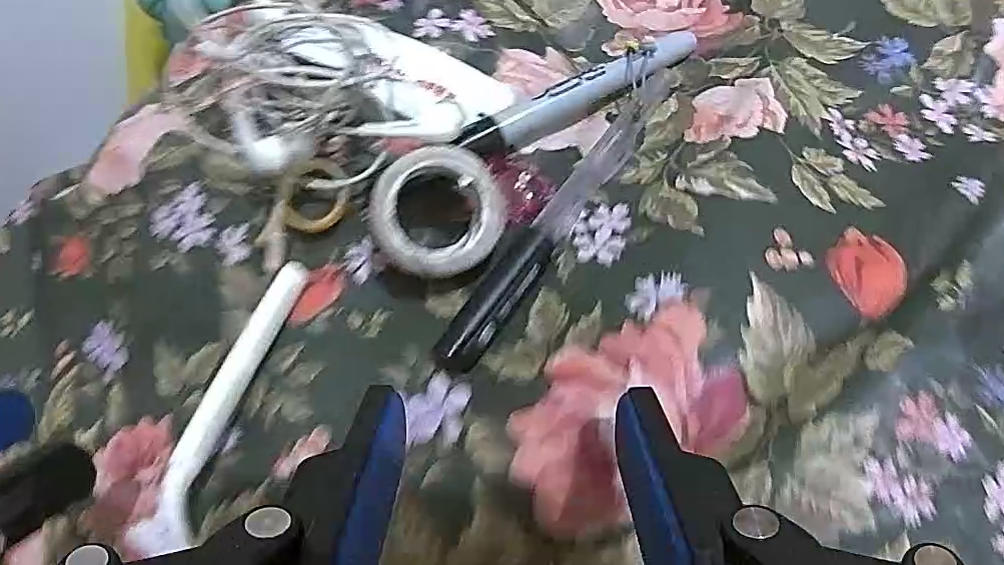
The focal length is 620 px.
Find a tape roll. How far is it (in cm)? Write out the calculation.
Location: (434, 262)
Edge pixels: (376, 243), (496, 183)
Apparent span = √((496 - 376)² + (243 - 183)²) = 134 px
Actual span ≈ 3.9 cm
Distance = focal length × actual span / apparent span = 620 × 3.9 / 134 = 18.0 cm
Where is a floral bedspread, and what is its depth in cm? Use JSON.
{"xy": [958, 244], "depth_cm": 14.8}
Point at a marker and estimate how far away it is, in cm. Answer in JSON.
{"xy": [563, 104], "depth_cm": 20.7}
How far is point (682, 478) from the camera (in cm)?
8.8
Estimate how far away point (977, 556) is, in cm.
12.3
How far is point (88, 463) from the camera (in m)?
0.132
